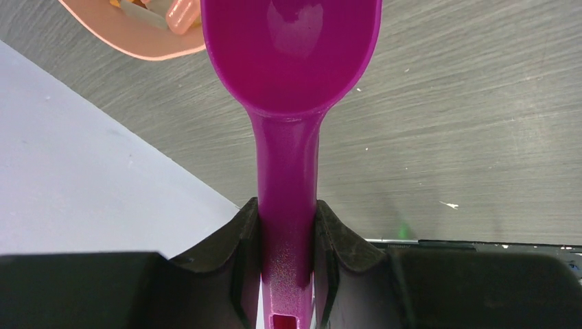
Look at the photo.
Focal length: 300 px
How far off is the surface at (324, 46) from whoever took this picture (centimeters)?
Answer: Around 9.3 centimeters.
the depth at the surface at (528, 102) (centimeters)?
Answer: Around 19.0 centimeters.
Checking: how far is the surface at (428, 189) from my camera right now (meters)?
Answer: Around 0.306 meters.
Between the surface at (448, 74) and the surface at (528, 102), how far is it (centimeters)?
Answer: Around 5.6 centimeters.
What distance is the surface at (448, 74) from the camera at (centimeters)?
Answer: Around 18.9 centimeters.
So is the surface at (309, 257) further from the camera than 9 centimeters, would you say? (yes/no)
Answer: Yes.
